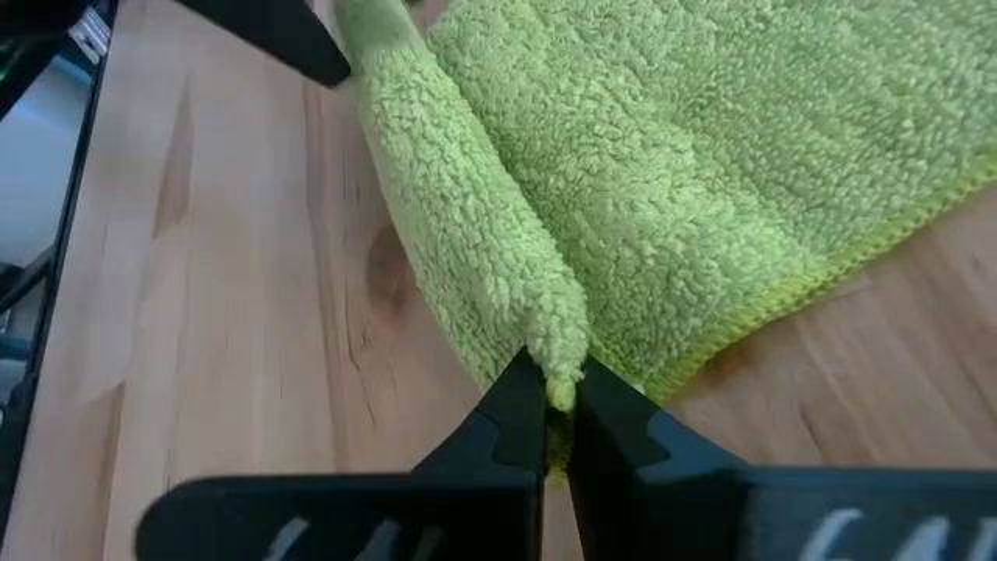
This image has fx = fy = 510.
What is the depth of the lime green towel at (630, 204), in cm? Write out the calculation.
Physical size ≈ 12.1 cm
Endpoints: (390, 204), (952, 204)
Size in pixels = 952 − 390 = 562 px
Depth = focal length × physical size / size in pixels = 510 × 12.1 / 562 = 11.0 cm
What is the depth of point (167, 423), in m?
0.185
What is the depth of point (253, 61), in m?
0.232
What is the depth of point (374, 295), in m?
0.147
